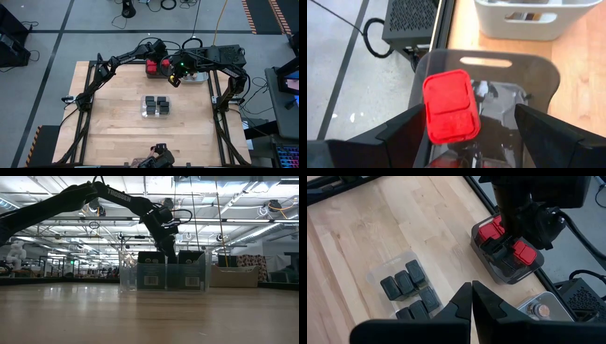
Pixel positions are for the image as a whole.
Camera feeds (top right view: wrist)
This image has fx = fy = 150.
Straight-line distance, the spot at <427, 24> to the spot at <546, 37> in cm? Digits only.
48.2
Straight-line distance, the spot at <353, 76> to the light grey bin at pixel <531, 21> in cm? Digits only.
144.5
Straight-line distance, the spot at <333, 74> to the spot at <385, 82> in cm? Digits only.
52.9
